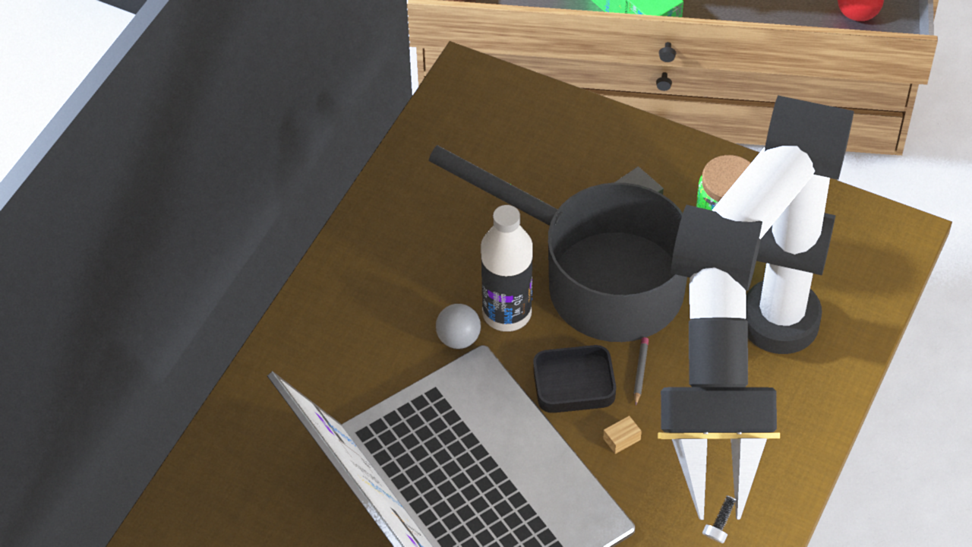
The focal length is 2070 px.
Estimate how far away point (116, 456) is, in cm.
242.3
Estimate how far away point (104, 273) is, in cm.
222.1
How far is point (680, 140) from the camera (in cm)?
265.4
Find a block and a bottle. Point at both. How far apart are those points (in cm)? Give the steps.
Block: at (622, 434), depth ≈ 237.0 cm
Bottle: at (506, 272), depth ≈ 238.5 cm
Difference across the image ≈ 22.8 cm
Depth difference = 238.5 - 237.0 = 1.5 cm
Distance = √(difference across the image² + depth difference²) = √(22.8² + 1.5²) = 22.8 cm
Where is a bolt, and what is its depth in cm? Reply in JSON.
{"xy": [720, 521], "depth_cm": 202.1}
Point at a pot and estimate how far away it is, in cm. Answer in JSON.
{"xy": [601, 252], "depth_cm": 254.4}
